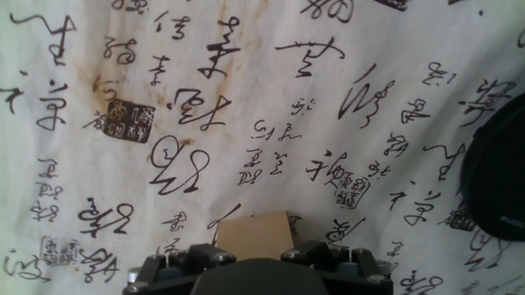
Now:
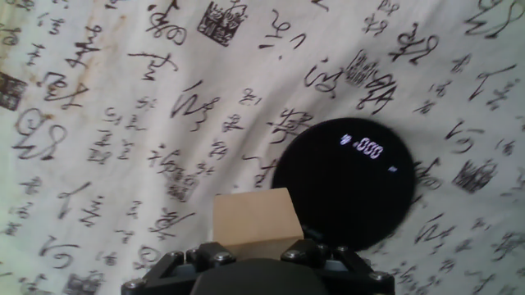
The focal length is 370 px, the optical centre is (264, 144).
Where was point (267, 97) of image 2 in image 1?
[463, 70]
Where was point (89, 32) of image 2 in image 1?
[224, 27]
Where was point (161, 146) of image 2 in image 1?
[326, 154]
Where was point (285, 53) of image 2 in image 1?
[489, 5]
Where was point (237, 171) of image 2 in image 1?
[415, 166]
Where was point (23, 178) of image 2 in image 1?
[166, 216]
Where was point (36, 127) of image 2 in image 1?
[173, 156]
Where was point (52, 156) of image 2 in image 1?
[196, 187]
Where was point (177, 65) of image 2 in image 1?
[344, 50]
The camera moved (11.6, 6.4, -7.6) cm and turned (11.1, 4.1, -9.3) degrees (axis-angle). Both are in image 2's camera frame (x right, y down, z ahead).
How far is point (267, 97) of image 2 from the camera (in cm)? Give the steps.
Same point in image 1: (463, 70)
Lens distortion: small
Without the rotation = (463, 70) rotated by (-11.1, -4.1, 9.3) degrees = (431, 173)
Parallax in x = 431 − 267 = 164 px
Pixels from centre = 431 − 264 = 167 px
Depth = (focal length × move right − pixels from centre × move ahead) / parallax = (370 × 11.6 − 167 × (-7.6)) / 164 = (4292 − (-1269.2)) / 164 = 5561.2 / 164 = 33.9 cm
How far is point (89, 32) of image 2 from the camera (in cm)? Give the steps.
Same point in image 1: (224, 27)
Lens distortion: small
Without the rotation = (224, 27) rotated by (-11.1, -4.1, 9.3) degrees = (212, 94)
Parallax in x = 212 − 89 = 123 px
Pixels from centre = 212 − 264 = -52 px
Depth = (focal length × move right − pixels from centre × move ahead) / parallax = (370 × 11.6 − (-52) × (-7.6)) / 123 = (4292 − 395.2) / 123 = 3896.8 / 123 = 31.7 cm
